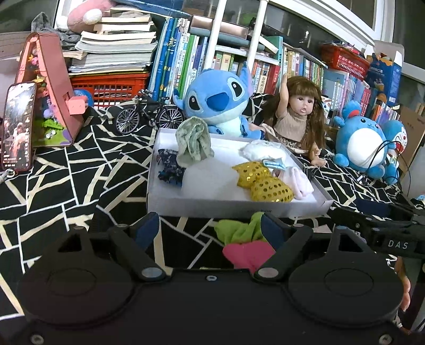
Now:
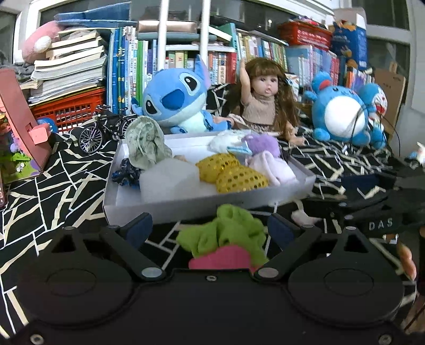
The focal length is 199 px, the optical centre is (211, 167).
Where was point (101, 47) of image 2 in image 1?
[154, 33]
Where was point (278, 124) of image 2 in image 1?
[305, 142]
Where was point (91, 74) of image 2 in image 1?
[138, 57]
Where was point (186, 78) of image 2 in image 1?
[233, 83]
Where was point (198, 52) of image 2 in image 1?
[245, 58]
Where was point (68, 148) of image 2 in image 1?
[101, 124]
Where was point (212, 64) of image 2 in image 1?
[255, 72]
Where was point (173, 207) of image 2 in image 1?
[212, 205]
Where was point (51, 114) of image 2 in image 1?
[89, 87]
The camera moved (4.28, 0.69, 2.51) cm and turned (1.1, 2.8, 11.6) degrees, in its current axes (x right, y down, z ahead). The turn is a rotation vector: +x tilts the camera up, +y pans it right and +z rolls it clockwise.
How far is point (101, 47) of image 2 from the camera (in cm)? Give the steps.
Same point in image 1: (154, 33)
Lens distortion: too large to triangulate
Estimated depth ≈ 34.9 cm
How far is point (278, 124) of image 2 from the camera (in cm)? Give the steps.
Same point in image 1: (305, 142)
Lens distortion: too large to triangulate
Estimated depth ≈ 50.9 cm
